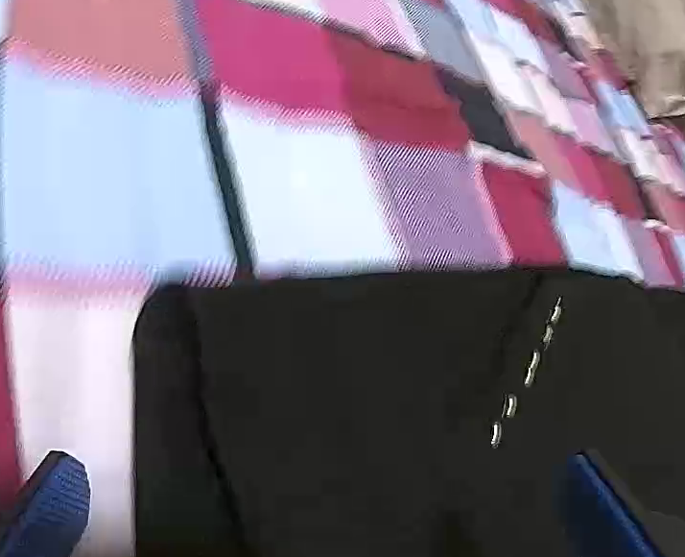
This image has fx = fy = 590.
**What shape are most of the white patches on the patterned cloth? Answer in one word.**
Rectangular

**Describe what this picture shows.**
A gripper with blue fingertips is held over a black fabric item with a dashed line of light stitching, lying on a cloth checked in pink, red, white, pale blue and purple.

**distance camera the checked bedspread at (x=34, y=34)
(in cm) Just the number.**
12.4

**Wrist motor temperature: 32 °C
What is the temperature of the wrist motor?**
The wrist motor temperature is 32 °C.

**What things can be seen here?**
A patterned cloth with coloured patches, a black fabric item with light stitching, and two blue gripper fingertips are in view.

